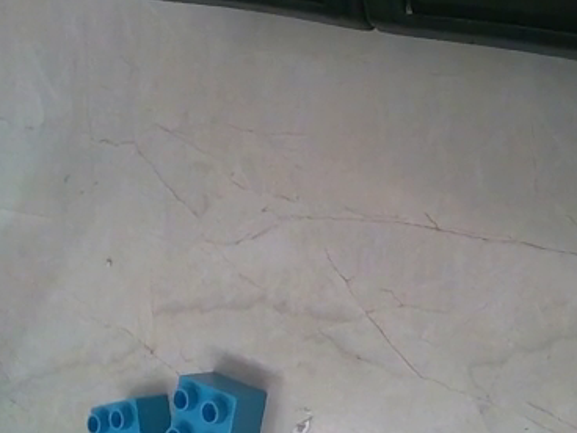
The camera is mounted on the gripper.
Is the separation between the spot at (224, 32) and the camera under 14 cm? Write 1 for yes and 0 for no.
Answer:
0
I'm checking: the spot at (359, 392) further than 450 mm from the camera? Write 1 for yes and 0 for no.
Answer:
0
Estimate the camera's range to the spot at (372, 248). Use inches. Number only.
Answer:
8.9
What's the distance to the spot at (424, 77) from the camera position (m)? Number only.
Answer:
0.222
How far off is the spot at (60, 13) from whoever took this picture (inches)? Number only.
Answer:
14.3
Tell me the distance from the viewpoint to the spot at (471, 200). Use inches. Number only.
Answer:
8.1
